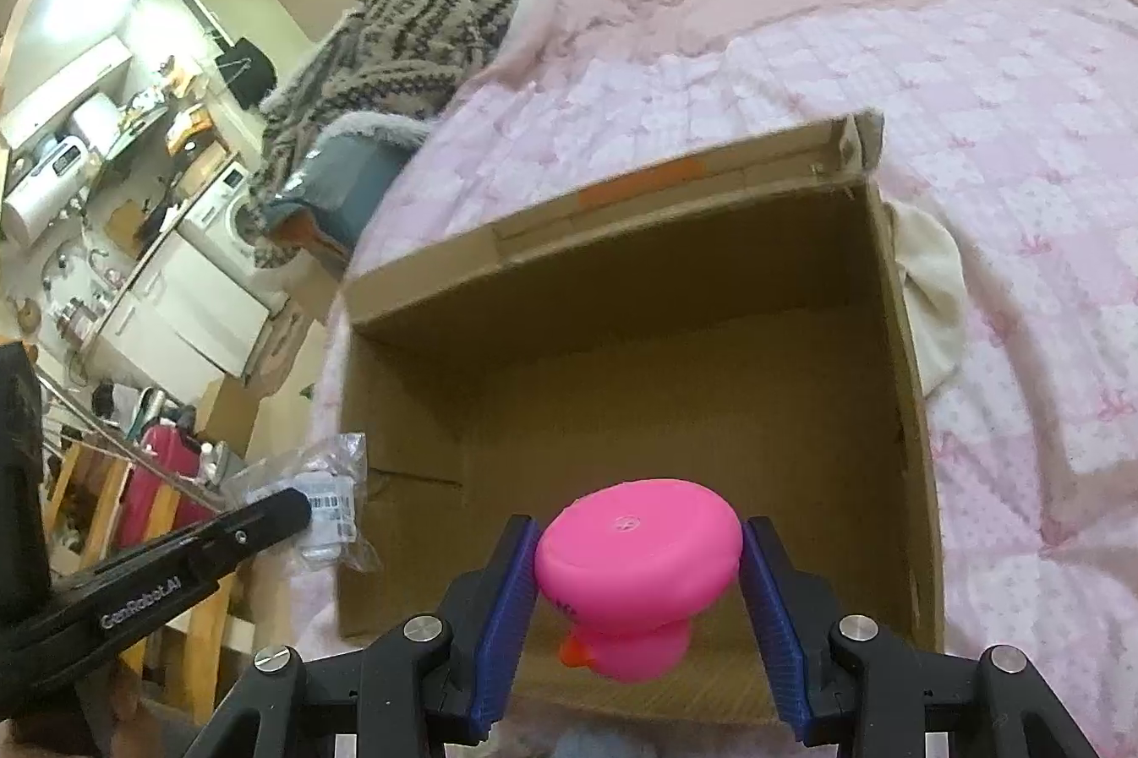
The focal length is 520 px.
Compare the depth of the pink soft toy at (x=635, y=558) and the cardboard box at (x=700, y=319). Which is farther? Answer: the cardboard box
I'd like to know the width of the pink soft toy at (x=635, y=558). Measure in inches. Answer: 1.6 inches
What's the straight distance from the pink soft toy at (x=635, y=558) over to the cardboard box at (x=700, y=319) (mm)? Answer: 204 millimetres
